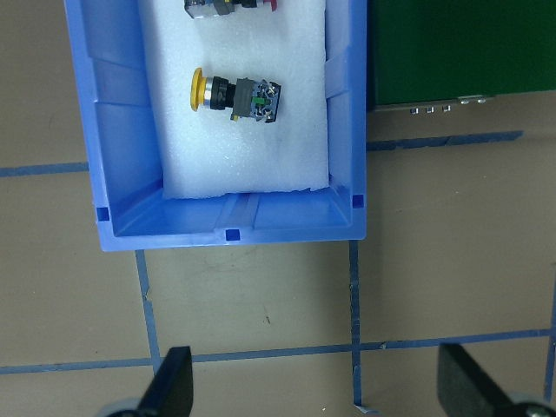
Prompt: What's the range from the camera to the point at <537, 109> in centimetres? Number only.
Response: 42.3

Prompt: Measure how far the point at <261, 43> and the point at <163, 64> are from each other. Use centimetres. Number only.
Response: 9.3

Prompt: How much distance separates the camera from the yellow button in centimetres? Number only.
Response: 35.8

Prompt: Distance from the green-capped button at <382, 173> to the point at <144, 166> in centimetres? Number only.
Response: Not in view.

